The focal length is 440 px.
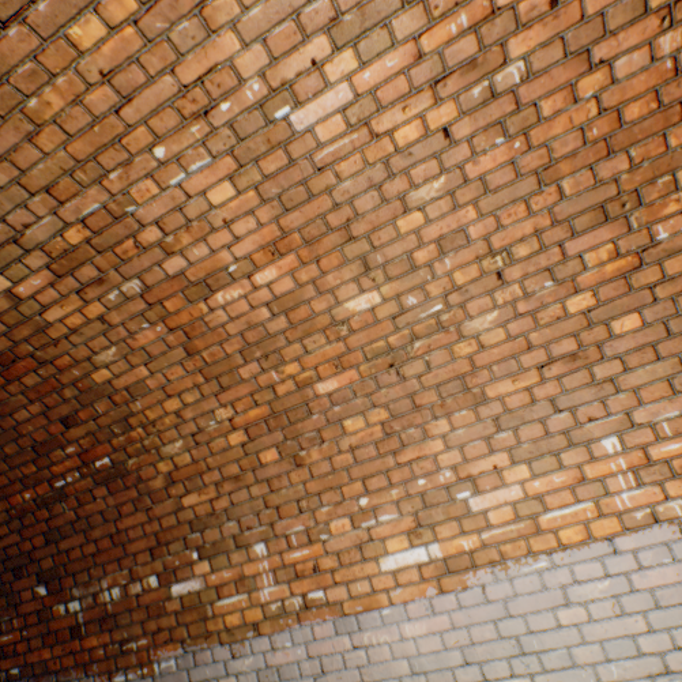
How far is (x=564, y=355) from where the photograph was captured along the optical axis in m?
2.25

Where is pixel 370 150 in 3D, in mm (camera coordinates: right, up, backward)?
(146, 889, -2103)

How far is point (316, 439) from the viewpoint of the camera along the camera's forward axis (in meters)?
2.70

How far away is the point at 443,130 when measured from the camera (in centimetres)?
204

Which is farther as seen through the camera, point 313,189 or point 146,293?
point 146,293

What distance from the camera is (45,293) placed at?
8.51ft

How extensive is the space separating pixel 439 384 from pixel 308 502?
1123mm

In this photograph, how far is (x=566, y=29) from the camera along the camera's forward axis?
1816mm

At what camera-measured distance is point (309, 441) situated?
272cm

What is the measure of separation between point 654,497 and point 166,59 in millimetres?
2942

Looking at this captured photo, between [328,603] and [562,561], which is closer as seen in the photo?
[562,561]

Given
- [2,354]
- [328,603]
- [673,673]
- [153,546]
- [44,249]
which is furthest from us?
[153,546]

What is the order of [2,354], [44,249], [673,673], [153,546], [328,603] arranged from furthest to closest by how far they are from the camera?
1. [153,546]
2. [2,354]
3. [328,603]
4. [44,249]
5. [673,673]

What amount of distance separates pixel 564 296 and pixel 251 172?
169 cm

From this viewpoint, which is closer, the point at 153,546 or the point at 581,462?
the point at 581,462

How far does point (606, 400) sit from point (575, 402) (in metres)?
0.15

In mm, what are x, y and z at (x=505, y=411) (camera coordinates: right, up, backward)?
(912, -394, -2344)

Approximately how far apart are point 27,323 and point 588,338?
321 centimetres

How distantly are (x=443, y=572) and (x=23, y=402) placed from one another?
9.78ft

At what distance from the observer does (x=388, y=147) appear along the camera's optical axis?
2.09 meters

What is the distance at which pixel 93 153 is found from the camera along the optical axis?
2085 mm

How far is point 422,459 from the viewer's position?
2.49 meters

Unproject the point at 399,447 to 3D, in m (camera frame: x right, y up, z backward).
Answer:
(0.35, -0.63, -2.53)
